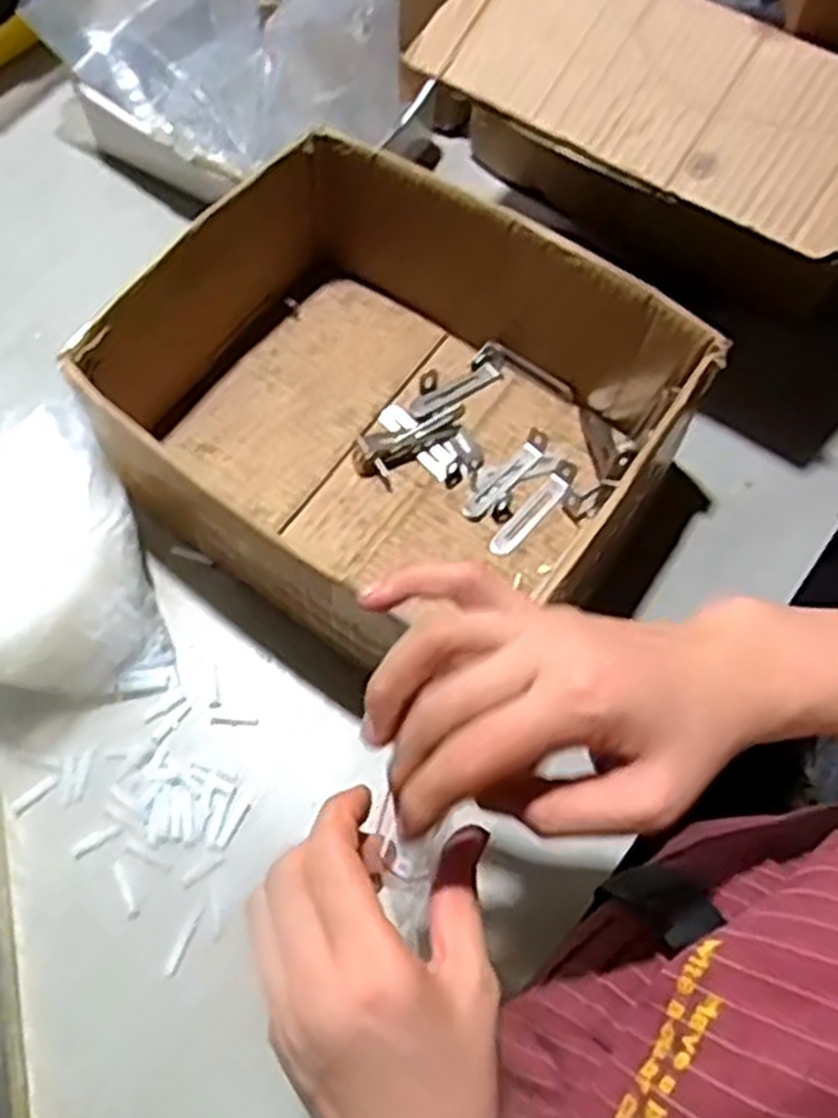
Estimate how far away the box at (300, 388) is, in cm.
56.7
